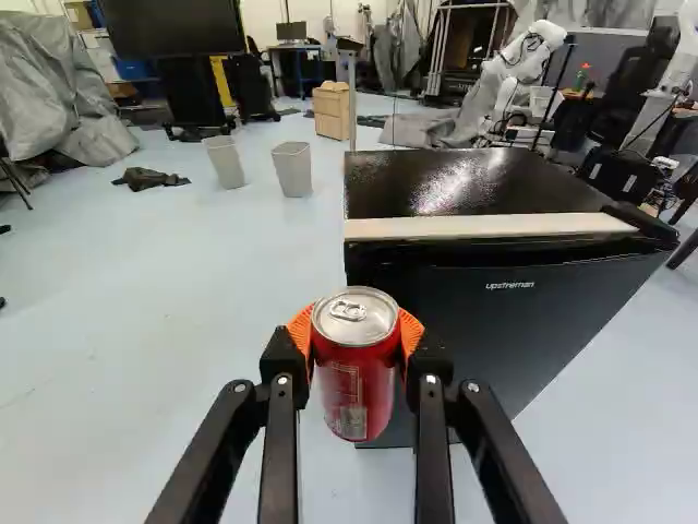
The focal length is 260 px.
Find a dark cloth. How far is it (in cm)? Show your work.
Position in the image: (151, 178)
Opposite edges: (117, 179), (188, 179)
Apparent size = 188 - 117 = 71 px
True size ≈ 72.1 cm
Distance from the camera = focal length · true size / apparent size = 260 · 72.1 / 71 = 264.0 cm
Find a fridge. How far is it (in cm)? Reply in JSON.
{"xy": [525, 316], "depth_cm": 43.2}
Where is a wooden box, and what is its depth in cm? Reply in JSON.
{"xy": [332, 111], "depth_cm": 332.6}
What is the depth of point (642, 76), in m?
1.678
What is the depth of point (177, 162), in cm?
296.4
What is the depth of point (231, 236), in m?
1.807
